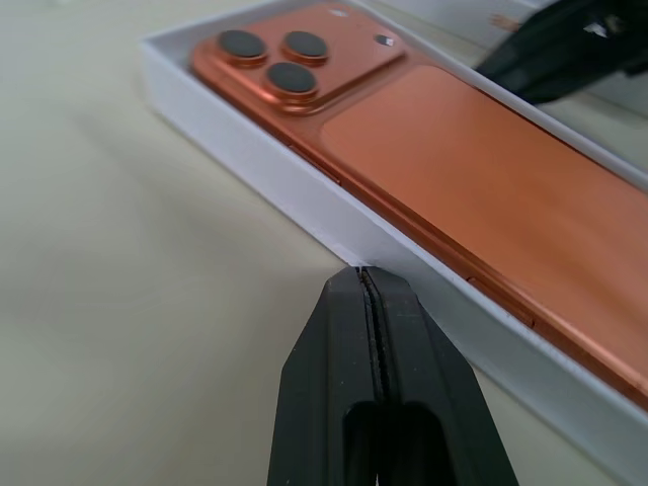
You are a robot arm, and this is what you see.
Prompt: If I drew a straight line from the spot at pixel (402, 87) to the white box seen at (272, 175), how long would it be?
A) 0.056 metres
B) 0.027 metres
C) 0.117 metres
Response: A

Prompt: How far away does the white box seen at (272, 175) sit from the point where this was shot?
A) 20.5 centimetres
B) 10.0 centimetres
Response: B

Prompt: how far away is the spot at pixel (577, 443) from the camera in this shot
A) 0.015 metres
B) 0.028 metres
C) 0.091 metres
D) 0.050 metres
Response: C

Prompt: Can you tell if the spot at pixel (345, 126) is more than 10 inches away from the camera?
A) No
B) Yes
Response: A

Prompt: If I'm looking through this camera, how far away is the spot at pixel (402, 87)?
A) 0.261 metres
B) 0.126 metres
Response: B

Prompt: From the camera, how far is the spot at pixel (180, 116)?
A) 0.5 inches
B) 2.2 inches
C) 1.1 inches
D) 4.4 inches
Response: D

